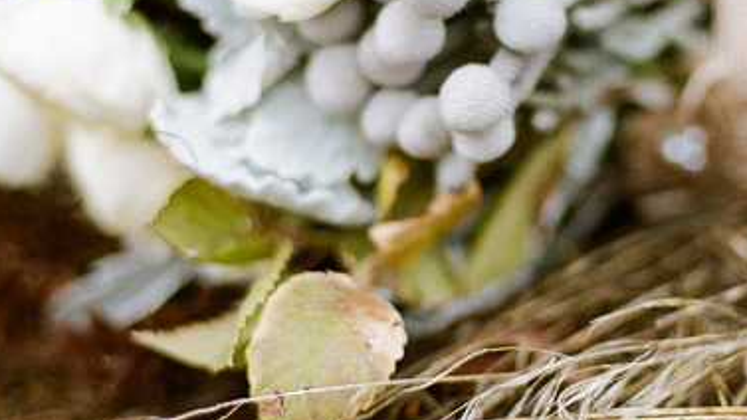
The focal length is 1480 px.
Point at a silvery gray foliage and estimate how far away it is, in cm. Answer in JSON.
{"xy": [276, 155], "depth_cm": 31.1}
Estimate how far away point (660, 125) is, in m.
0.380
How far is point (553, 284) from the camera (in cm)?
36.3
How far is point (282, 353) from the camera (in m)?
0.294
